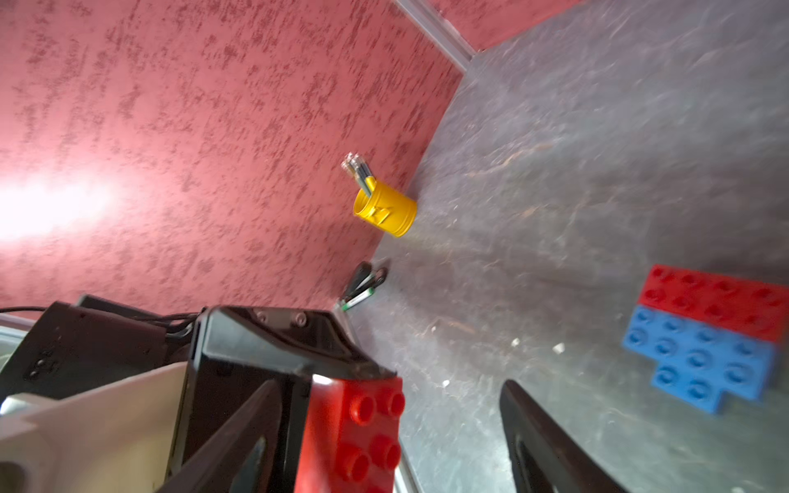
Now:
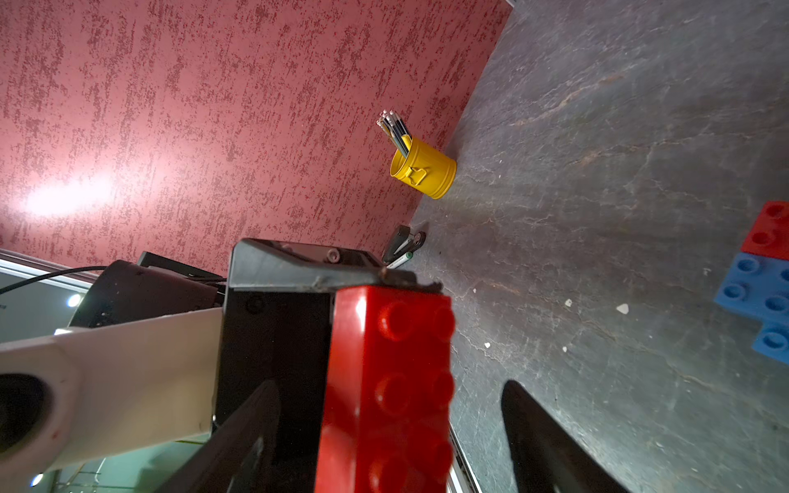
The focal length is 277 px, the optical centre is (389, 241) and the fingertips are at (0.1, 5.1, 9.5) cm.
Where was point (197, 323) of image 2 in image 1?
[161, 381]
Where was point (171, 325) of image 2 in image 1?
[137, 387]
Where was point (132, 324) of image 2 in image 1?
[101, 390]
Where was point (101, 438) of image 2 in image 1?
out of view
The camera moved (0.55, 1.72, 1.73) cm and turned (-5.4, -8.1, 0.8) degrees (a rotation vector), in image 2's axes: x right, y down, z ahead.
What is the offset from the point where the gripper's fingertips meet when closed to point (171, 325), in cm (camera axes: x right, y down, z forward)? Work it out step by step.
Match in image 1: (137, 387)
Lens distortion: small
Corrected for the turn = (137, 387) rotated by (5.4, 8.1, -0.8) degrees = (210, 345)
Disparity in x = 210 - 171 = 39 px
Pixels from centre = 210 - 389 = -179 px
Depth = (focal length · move right - pixels from centre · move ahead) / disparity = (277 · 0.55 - (-179) · 1.73) / 39 = (152.35 - (-309.67)) / 39 = 462.02 / 39 = 11.8 cm
Right of the camera ≈ -9.3 cm
Down from the camera ≈ 3.4 cm
Offset = (right, down, depth) - fingertips = (-9.3, 3.4, 11.8) - (0.1, 5.1, 9.5) = (-9.4, -1.7, 2.3) cm
Between the fingers? no
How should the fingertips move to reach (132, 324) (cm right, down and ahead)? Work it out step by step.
Match in image 1: (101, 390)
Lens distortion: small
Corrected for the turn = (101, 390) rotated by (5.4, 8.1, -0.8) degrees = (183, 346)
Disparity in x = 183 - 132 = 51 px
Pixels from centre = 183 - 389 = -206 px
Depth = (focal length · move right - pixels from centre · move ahead) / disparity = (277 · 0.55 - (-206) · 1.73) / 51 = (152.35 - (-356.38)) / 51 = 508.73 / 51 = 10.0 cm
Right of the camera ≈ -9.3 cm
Down from the camera ≈ 2.8 cm
Offset = (right, down, depth) - fingertips = (-9.3, 2.8, 10.0) - (0.1, 5.1, 9.5) = (-9.4, -2.3, 0.5) cm
Between the fingers? no
